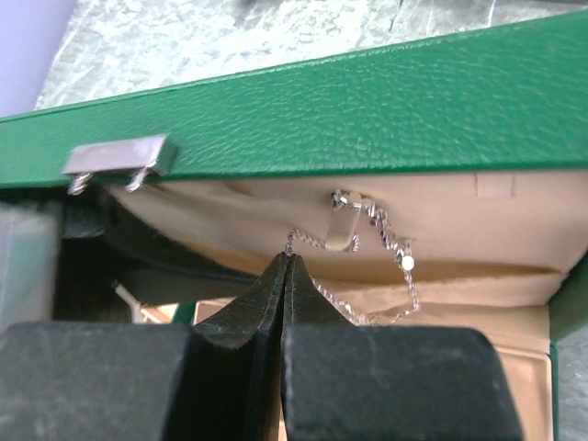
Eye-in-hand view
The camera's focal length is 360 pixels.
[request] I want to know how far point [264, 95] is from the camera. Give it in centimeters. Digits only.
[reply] 8
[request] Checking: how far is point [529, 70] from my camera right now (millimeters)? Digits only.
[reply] 56
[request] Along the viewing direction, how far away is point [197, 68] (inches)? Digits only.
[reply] 16
